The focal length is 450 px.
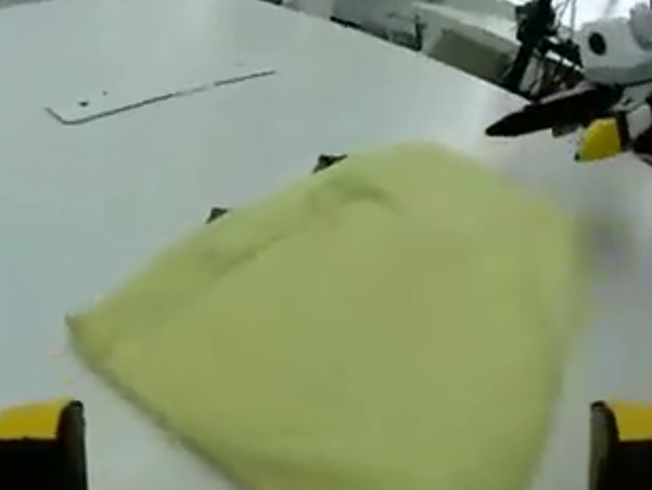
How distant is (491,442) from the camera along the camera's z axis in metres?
0.18

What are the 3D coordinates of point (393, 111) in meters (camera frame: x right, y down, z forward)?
(0.079, -0.156, 0.508)

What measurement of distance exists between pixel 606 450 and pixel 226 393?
14.0 centimetres

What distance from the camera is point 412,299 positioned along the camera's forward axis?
247mm

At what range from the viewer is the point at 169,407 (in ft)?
0.54

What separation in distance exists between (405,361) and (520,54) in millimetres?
997

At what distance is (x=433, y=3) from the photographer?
2884 mm

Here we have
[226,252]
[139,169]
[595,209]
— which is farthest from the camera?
[595,209]

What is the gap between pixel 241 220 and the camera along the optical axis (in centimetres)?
26.5

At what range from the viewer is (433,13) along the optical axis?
2048 mm

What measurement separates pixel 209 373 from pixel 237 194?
14.9 cm

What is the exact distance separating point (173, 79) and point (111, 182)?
0.686 feet

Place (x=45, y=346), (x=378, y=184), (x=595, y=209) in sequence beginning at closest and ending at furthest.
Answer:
(x=45, y=346) → (x=378, y=184) → (x=595, y=209)

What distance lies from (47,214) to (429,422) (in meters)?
0.24

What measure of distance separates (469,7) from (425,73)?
426.9cm

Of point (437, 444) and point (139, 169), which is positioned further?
point (139, 169)

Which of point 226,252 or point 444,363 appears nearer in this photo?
point 444,363

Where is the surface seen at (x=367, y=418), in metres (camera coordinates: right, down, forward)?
(0.017, 0.074, 0.181)

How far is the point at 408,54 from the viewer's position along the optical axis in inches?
32.48

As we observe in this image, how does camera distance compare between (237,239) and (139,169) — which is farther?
(139,169)

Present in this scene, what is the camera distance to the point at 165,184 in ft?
0.95

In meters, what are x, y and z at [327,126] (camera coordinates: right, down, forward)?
(0.001, -0.114, 0.423)

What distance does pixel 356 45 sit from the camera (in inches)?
30.29
